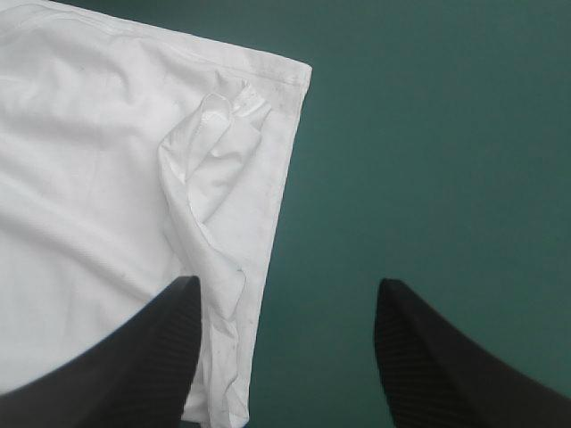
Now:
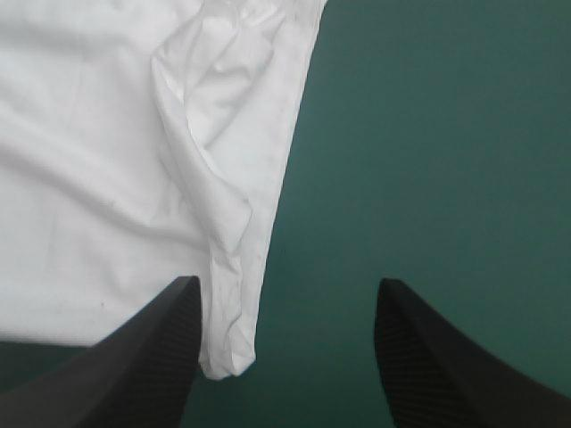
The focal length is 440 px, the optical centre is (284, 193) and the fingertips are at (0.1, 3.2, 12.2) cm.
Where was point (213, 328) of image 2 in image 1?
[213, 391]
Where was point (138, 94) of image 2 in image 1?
[145, 176]
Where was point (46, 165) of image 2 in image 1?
[66, 241]
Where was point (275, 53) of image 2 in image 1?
[263, 138]
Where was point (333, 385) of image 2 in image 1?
out of view
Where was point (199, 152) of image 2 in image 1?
[199, 228]
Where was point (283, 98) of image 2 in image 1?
[270, 176]
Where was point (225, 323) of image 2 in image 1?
[223, 385]
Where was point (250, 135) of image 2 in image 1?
[242, 210]
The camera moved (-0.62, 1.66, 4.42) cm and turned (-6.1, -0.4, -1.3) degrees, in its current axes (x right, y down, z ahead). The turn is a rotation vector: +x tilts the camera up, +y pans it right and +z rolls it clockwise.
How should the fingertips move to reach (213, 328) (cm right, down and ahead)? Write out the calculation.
Match in image 1: (213, 391)
Lens distortion: small
Corrected for the turn = (213, 391) rotated by (6.1, 0.4, 1.3) degrees = (215, 335)
Shift in y = 335 - 328 = 7 px, too small to triangulate
Depth ≈ 29.2 cm
Right of the camera = (x - centre x) × depth / focal length = (213 - 284) × 29.2 / 440 = -4.7 cm
Down from the camera = (y - centre y) × depth / focal length = (328 - 193) × 29.2 / 440 = 9.0 cm
Offset = (right, down, depth) - fingertips = (-4.7, 9.0, 29.2) - (0.1, 3.2, 12.2) = (-4.8, 5.8, 17.0) cm
Between the fingers? no
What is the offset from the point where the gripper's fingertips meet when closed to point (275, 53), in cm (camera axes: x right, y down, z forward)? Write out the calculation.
Match in image 1: (263, 138)
Lens distortion: small
Corrected for the turn = (263, 138) rotated by (6.1, 0.4, 1.3) degrees = (268, 89)
Shift in y = 89 - 53 = 36 px
Pixels from centre = 89 - 193 = -104 px
Depth = (focal length × move down - pixels from centre × move ahead) / shift = (440 × 1.66 - (-104) × 4.42) / 36 = (730.4 - (-459.68)) / 36 = 1190.08 / 36 = 33.1 cm
Right of the camera = (x - centre x) × depth / focal length = (275 - 284) × 33.1 / 440 = -0.7 cm
Down from the camera = (y - centre y) × depth / focal length = (53 - 193) × 33.1 / 440 = -10.5 cm
Offset = (right, down, depth) - fingertips = (-0.7, -10.5, 33.1) - (0.1, 3.2, 12.2) = (-0.8, -13.7, 20.9) cm
Between the fingers? no
